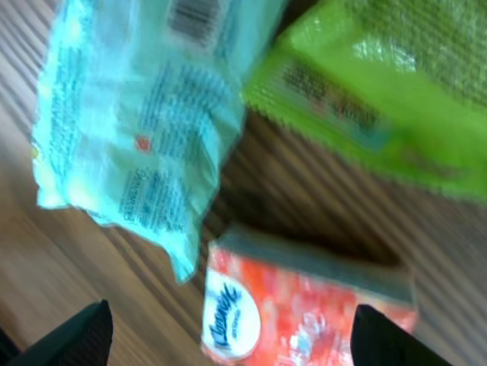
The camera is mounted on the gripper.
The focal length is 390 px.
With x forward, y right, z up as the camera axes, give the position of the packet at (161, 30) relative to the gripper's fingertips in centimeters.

(2.7, -2.2, 8.2)

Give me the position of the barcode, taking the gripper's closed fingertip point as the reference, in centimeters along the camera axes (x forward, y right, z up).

(2.4, -0.9, 8.4)

